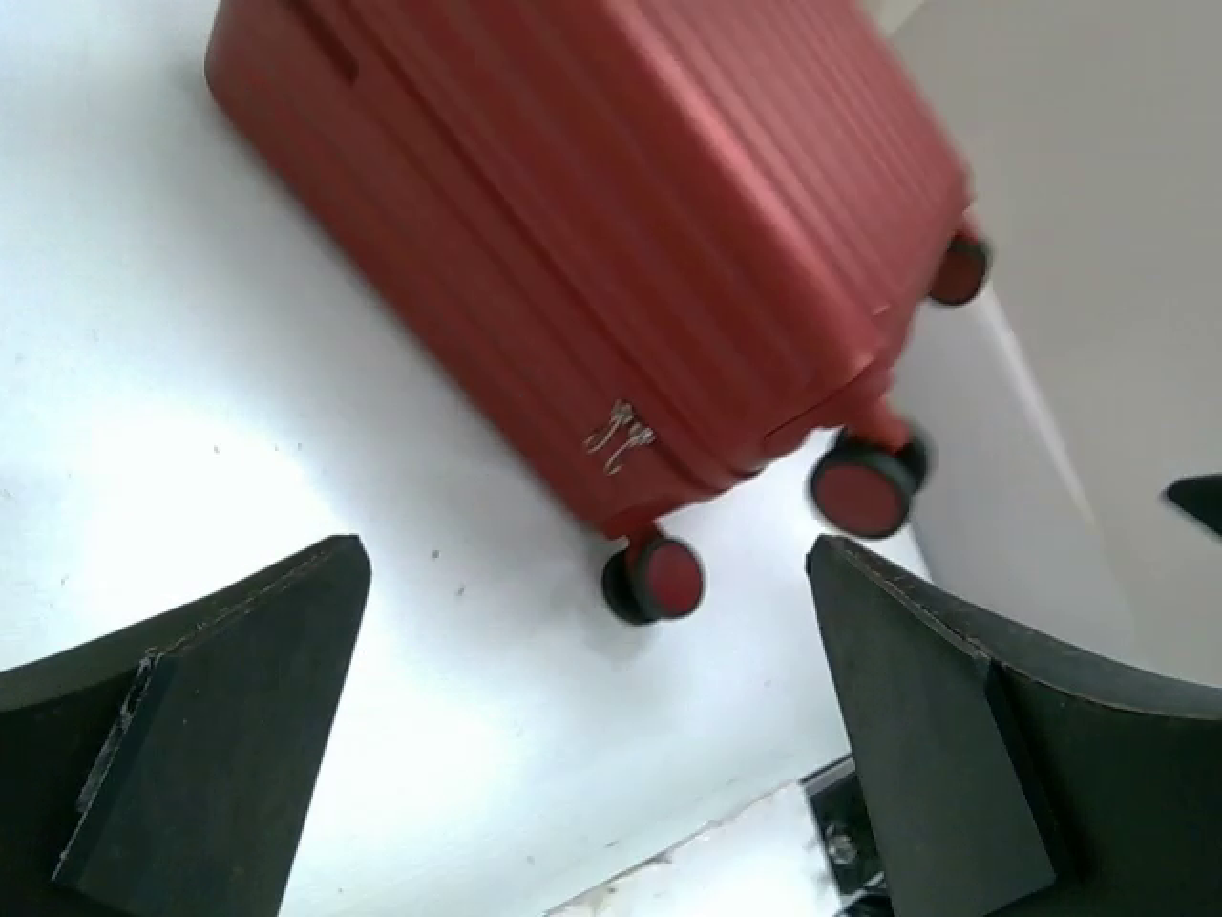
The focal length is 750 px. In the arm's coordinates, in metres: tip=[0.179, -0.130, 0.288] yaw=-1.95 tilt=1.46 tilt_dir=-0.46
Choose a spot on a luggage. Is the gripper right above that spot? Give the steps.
Luggage: at (663, 224)
Going straight down, the gripper lands at: (235, 758)
Offset right in the picture: about 0.088 m
Offset up in the picture: about 0.218 m
Picture right, in the arm's axes = (cos(yaw), sin(yaw)) = (cos(-1.95), sin(-1.95)) = (-0.370, -0.929)
Picture up, in the arm's axes = (-sin(yaw), cos(yaw)) = (0.929, -0.370)
Move = offset right * picture right + offset up * picture up = 0.088 * (-0.370, -0.929) + 0.218 * (0.929, -0.370) = (0.170, -0.162) m
New position = tip + move = (0.179, -0.130) + (0.170, -0.162) = (0.349, -0.292) m
Length of the move = sqrt(0.170^2 + (-0.162)^2) = 0.235 m
Lined up (within 0.02 m)? 0.235 >= 0.02, so no
